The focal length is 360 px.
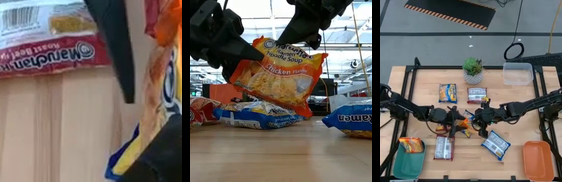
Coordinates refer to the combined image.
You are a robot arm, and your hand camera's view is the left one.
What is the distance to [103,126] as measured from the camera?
0.275 m

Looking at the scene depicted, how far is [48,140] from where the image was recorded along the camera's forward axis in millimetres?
285

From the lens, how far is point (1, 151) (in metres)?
0.294

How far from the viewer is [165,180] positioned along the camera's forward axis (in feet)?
0.213

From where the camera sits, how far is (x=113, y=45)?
14.8 cm

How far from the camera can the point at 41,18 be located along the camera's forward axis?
0.281 m

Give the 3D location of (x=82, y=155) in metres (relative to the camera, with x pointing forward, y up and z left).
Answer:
(0.271, -0.047, 0.005)

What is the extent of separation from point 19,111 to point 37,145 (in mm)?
35

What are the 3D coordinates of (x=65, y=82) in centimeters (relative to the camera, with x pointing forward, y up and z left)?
(30.2, 0.8, 2.0)

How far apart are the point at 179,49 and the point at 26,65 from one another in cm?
19.6

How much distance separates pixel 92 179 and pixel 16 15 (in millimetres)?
138

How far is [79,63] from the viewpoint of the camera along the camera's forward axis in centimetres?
29.0

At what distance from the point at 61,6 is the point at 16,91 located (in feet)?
0.268

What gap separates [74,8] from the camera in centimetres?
27.9

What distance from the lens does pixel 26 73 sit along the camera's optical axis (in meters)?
0.302

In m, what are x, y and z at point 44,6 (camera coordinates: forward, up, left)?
(0.287, 0.066, 0.035)
